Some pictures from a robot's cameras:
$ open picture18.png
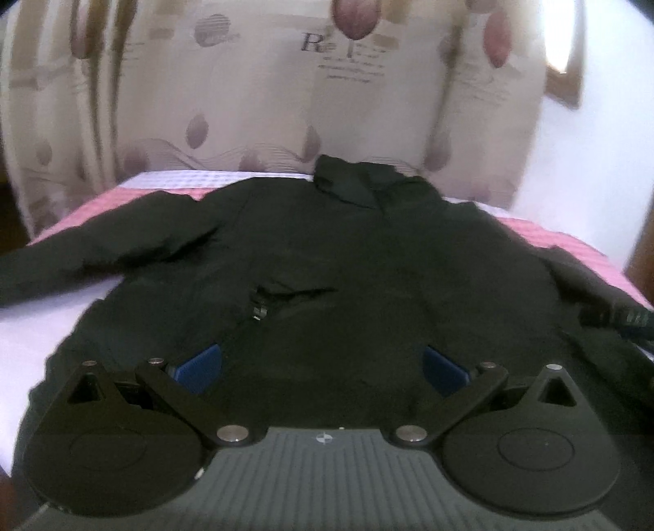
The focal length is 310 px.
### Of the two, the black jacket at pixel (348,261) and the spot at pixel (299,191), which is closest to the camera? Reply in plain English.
The black jacket at pixel (348,261).

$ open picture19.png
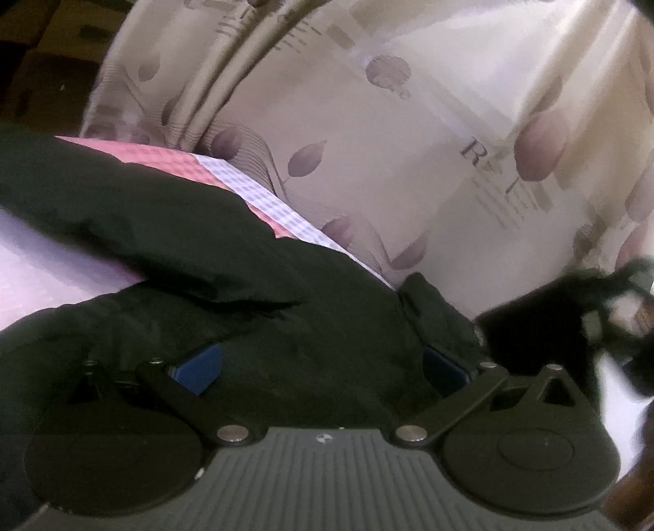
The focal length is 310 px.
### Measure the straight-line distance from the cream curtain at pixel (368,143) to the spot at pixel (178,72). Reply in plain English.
It comes to 44.0 cm.

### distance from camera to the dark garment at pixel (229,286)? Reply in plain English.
18.6 cm.

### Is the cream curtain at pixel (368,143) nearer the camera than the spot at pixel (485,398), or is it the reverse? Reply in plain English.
The spot at pixel (485,398) is closer.

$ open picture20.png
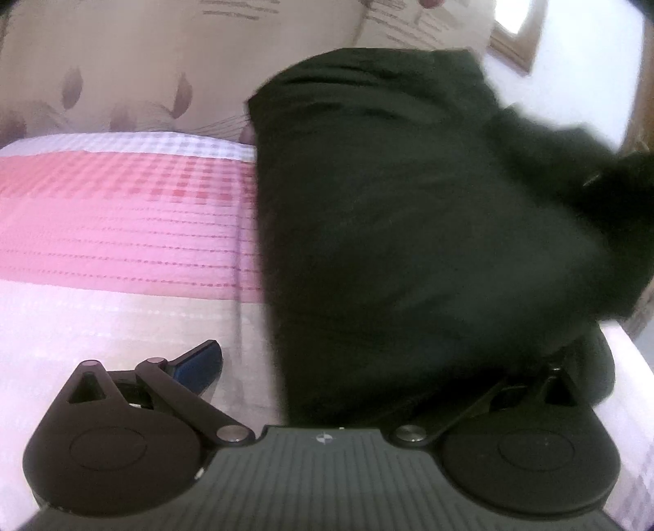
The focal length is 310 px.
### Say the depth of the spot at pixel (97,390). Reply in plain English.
Close to 7.3 cm.

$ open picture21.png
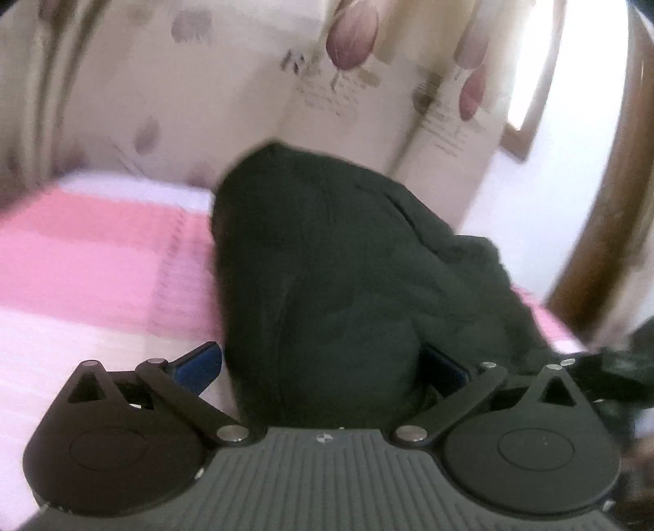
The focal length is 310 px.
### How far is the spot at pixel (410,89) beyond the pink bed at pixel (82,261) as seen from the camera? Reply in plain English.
It's 25.2 cm deeper.

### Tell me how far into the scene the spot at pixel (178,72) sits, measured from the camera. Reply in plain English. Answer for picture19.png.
It's about 49.4 cm away.

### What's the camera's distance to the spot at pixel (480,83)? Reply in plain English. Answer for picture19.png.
Looks like 40.6 cm.

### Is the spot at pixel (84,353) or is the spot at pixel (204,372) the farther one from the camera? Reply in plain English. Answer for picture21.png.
The spot at pixel (84,353), I'd say.

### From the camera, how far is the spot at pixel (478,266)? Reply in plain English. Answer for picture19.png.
It's 47.4 cm away.

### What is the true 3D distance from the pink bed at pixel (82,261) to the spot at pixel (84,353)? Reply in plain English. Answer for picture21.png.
roughly 13.5 cm

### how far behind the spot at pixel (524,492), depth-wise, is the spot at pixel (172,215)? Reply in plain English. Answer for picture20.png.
23.0 cm farther.

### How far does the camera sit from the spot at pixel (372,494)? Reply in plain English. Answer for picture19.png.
Estimated at 4.2 cm.

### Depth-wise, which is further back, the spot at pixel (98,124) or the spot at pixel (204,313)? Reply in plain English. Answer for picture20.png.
That would be the spot at pixel (98,124).

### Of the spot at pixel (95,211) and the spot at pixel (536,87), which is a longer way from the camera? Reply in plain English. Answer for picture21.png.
The spot at pixel (536,87).

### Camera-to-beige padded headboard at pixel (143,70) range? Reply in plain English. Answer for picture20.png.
Roughly 36.8 cm.

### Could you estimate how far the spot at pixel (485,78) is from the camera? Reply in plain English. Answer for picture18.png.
The depth is 43.1 cm.

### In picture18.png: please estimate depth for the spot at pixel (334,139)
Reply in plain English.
It's about 55.8 cm away.

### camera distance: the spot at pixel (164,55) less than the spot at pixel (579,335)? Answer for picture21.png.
Yep

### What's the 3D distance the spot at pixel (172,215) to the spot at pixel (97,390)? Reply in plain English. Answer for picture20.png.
My estimate is 22.4 cm.

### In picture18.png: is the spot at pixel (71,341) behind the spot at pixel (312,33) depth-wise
Nope

